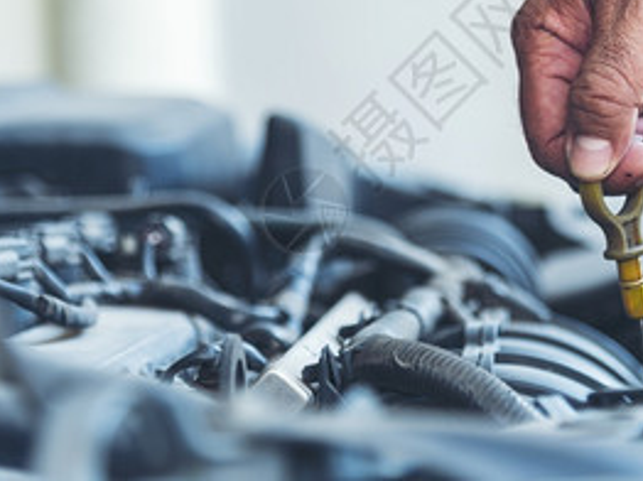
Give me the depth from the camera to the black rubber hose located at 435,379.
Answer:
1.23 m.
